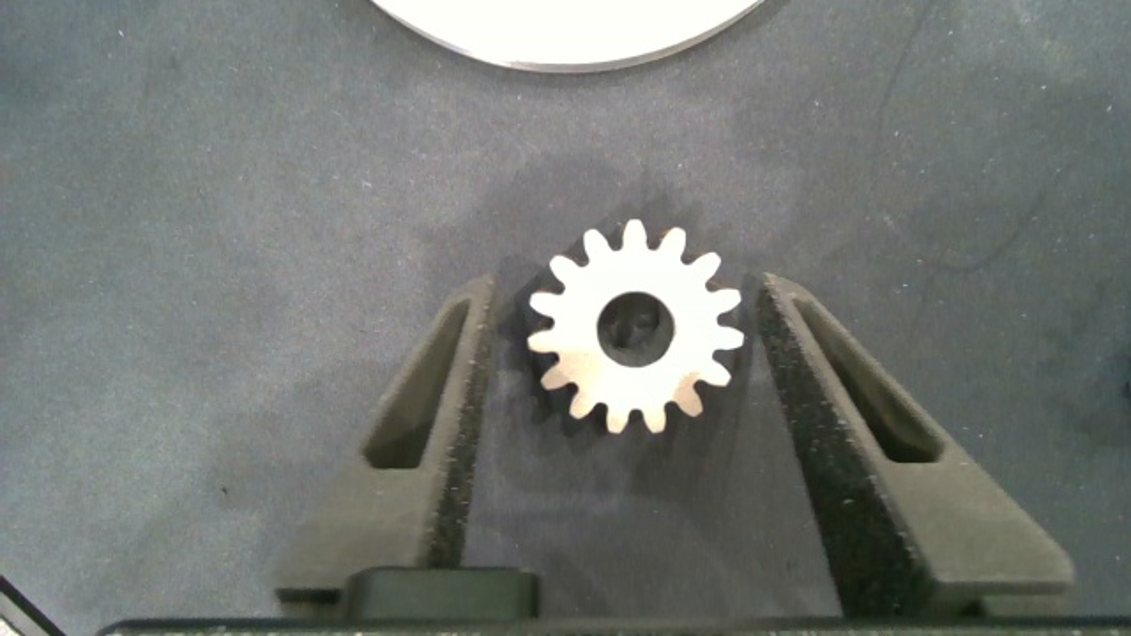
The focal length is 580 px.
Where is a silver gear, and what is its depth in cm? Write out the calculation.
Position in the image: (630, 271)
Edges: (636, 221), (636, 408)
Apparent span = 408 - 221 = 187 px
True span: about 3.7 cm
Depth = focal length * true span / apparent span = 580 * 3.7 / 187 = 11.5 cm
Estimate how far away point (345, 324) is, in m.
0.137
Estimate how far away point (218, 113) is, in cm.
13.1
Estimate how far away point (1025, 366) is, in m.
0.134
